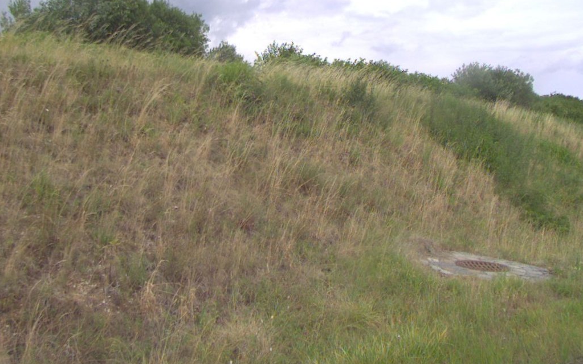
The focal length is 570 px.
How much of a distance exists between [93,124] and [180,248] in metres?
2.55

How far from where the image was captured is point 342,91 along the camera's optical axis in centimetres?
1501

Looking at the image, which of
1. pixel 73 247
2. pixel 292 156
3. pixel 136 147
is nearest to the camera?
pixel 73 247

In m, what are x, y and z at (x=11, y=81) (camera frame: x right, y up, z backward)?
(-4.08, 1.40, -7.90)

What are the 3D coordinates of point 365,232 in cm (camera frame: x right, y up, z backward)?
(116, -76, -909)

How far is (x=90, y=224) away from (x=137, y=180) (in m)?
1.31

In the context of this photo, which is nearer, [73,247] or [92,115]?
[73,247]

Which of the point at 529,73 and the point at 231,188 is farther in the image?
the point at 529,73

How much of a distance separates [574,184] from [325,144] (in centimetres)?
999

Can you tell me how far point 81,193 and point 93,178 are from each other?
404 millimetres

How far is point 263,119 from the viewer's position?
1139 cm

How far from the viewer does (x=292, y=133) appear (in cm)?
1154

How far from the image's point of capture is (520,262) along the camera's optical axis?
8.87 m

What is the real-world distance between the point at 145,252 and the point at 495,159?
42.1 feet

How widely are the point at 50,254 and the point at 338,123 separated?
27.8 feet

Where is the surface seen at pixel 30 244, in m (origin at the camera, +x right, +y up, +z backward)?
(-2.76, -0.64, -5.80)

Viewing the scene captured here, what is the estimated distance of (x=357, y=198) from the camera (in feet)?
33.5

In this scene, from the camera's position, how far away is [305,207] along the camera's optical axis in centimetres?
910

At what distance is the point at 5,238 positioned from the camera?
5703 mm

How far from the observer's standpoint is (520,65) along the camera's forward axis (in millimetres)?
60693

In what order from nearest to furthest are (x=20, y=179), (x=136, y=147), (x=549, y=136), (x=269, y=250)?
(x=20, y=179), (x=269, y=250), (x=136, y=147), (x=549, y=136)

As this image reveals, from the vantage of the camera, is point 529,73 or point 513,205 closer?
point 513,205

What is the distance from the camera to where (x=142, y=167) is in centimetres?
786
